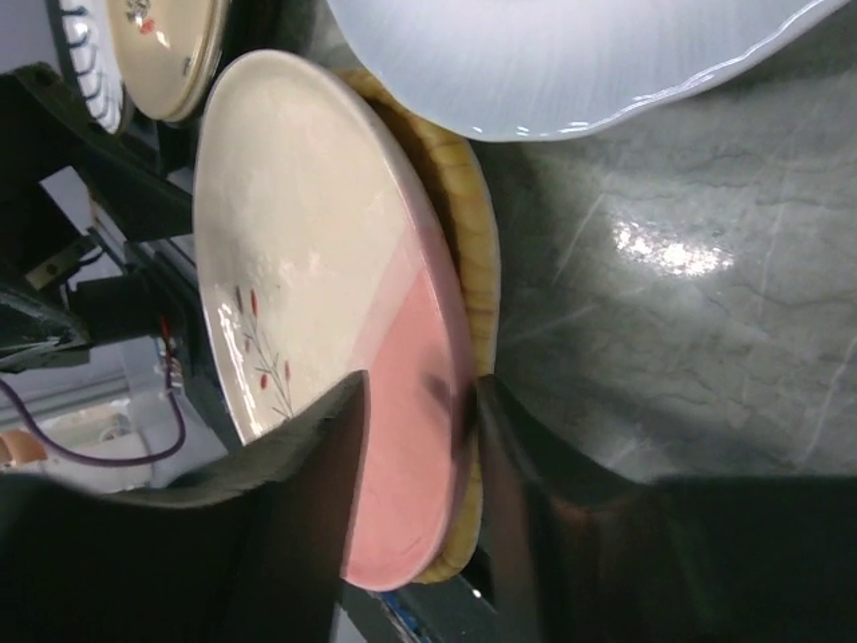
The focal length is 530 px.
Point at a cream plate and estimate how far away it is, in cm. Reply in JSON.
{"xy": [328, 280], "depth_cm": 18.9}
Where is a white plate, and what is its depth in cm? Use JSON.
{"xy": [496, 70], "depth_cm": 11.2}
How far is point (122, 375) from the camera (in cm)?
81.0
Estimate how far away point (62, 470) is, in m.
0.71
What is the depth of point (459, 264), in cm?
14.1
